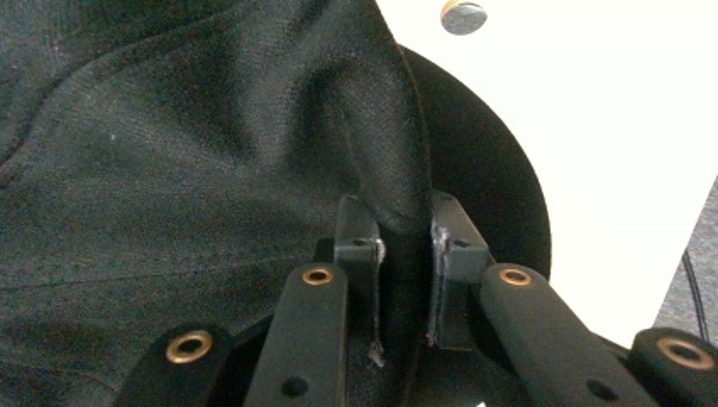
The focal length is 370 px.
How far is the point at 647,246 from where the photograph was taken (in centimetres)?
30.4

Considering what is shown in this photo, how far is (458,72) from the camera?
0.37m

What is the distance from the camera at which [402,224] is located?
9.1cm

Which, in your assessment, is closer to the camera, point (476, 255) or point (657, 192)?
point (476, 255)

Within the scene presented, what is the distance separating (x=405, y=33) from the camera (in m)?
0.39

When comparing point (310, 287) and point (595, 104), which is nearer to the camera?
point (310, 287)

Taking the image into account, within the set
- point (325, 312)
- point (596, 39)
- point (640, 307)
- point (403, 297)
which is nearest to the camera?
point (325, 312)

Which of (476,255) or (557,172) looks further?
(557,172)

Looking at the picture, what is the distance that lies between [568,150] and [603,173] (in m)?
0.04

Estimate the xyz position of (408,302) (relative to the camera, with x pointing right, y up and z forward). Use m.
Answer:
(0.012, -0.024, 0.090)

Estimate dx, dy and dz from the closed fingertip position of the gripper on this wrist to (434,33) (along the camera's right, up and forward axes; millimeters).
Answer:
(71, 184, 271)

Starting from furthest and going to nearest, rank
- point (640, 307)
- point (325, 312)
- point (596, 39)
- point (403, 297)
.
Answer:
point (596, 39)
point (640, 307)
point (403, 297)
point (325, 312)

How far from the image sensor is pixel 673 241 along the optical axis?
0.30 metres

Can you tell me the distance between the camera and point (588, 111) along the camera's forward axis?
33.2 centimetres

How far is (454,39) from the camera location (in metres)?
0.38

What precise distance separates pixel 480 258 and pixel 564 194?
0.29 meters

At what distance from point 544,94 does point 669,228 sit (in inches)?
6.07

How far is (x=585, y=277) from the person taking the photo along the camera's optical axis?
31.3 cm

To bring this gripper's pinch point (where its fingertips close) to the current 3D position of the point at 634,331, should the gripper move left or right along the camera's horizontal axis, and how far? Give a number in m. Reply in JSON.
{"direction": "right", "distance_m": 0.217}

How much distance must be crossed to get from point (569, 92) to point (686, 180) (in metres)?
0.12

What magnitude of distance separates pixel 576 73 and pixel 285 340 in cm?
38.2

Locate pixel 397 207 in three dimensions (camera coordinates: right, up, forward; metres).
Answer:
(0.010, -0.001, 0.091)

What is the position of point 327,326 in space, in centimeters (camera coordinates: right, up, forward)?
(-0.5, -2.0, 6.1)

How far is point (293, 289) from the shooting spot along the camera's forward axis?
0.233ft

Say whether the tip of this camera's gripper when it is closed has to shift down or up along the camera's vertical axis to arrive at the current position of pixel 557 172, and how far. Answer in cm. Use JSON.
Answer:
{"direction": "up", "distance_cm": 3.5}

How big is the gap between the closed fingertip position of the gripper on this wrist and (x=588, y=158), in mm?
294

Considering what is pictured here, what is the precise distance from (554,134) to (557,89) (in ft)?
0.15
